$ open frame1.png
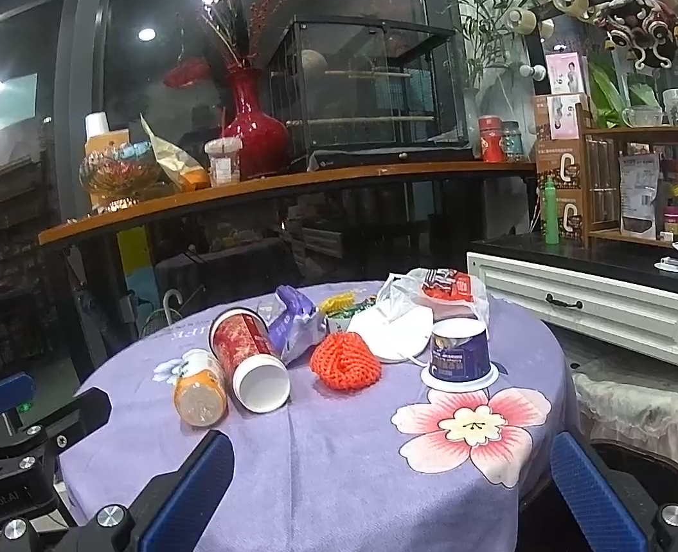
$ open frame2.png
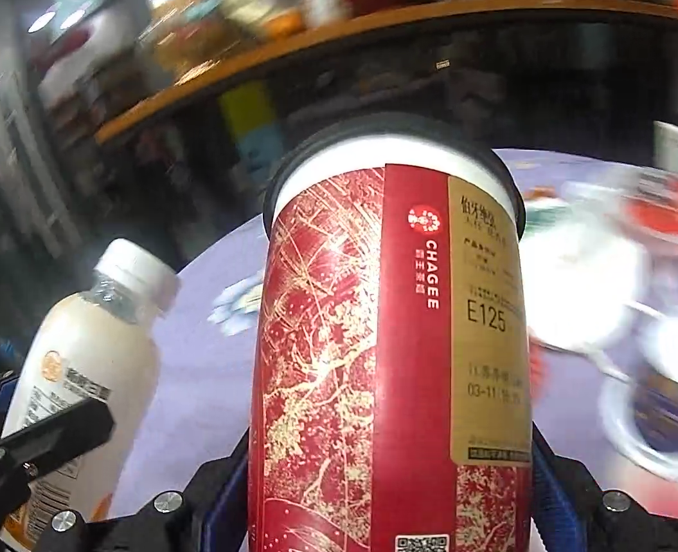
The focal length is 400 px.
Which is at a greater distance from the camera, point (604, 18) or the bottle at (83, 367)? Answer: Point (604, 18).
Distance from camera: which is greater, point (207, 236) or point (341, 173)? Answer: Point (207, 236).
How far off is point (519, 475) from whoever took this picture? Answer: 74 mm.
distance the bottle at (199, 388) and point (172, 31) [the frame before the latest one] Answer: 1720 mm.
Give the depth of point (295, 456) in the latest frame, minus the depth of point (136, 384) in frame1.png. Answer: -461 mm.
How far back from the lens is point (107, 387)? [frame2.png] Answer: 131 mm.
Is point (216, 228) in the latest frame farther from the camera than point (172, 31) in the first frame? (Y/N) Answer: N.
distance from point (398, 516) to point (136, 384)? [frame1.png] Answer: 461 mm.
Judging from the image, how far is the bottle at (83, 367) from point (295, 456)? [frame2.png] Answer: 105 mm.
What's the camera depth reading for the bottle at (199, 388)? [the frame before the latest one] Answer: 387 mm.
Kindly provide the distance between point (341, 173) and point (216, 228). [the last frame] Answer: 1114 mm.
